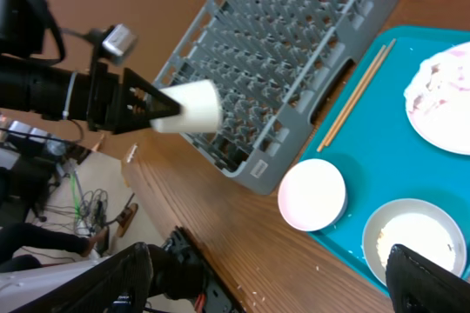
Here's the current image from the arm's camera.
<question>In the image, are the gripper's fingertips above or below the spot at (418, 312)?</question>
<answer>The gripper's fingertips appear above the spot at (418, 312) in the image.</answer>
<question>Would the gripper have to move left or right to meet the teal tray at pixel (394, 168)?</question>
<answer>I'd say right.</answer>
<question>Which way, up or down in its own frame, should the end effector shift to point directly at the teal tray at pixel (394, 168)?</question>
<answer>The gripper should go down.</answer>
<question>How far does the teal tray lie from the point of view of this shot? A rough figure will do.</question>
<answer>It's about 45 centimeters away.</answer>
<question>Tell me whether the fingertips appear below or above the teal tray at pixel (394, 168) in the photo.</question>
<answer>In the photo, the fingertips are below the teal tray at pixel (394, 168).</answer>
